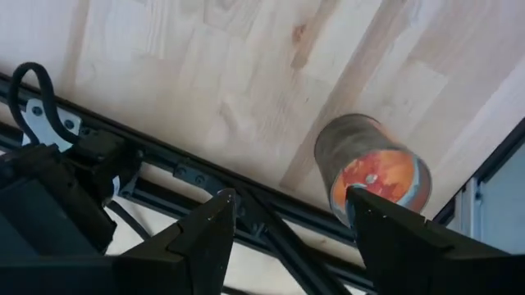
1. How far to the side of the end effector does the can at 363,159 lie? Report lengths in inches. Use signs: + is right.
2.5
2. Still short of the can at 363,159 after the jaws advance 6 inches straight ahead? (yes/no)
no
